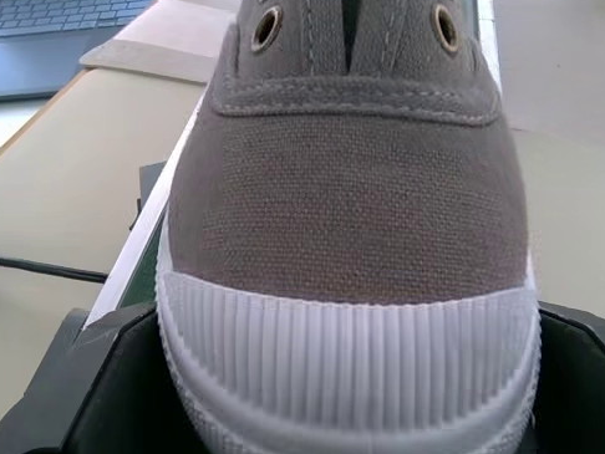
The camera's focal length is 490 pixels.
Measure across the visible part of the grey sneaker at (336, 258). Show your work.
True size ≈ 5.9 cm
Endpoints: (159, 258), (527, 258)
Size in the image = 527 - 159 = 368 px
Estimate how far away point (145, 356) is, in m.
0.08
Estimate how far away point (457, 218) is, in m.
0.07
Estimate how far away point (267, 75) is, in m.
0.07
